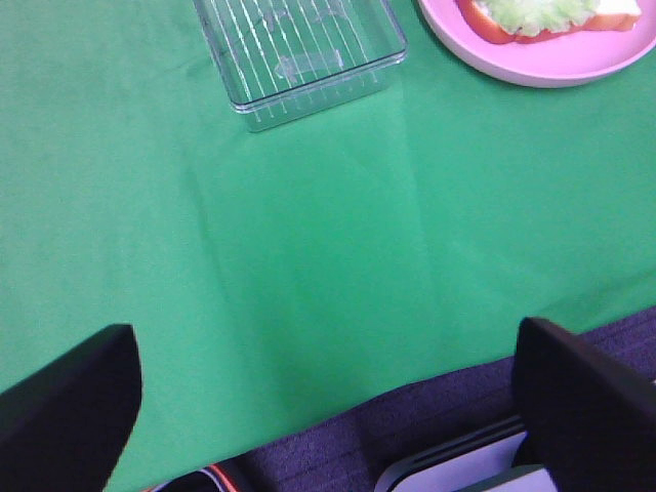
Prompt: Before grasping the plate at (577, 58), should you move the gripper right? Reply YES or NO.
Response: YES

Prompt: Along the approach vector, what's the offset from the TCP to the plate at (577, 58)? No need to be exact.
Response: approximately 13 inches

